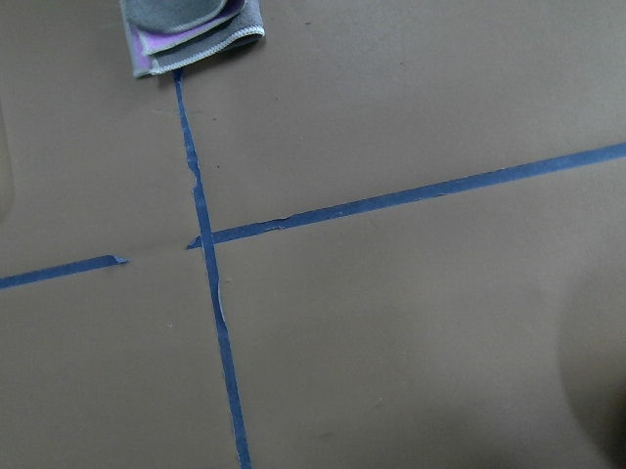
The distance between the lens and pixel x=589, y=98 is 0.33 m.
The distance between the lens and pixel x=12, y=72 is 0.42 m.
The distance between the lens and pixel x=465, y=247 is 0.34 m.
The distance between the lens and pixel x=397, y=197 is 0.35 m.
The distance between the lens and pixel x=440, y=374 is 0.34 m.
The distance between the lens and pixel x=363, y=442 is 0.35 m.
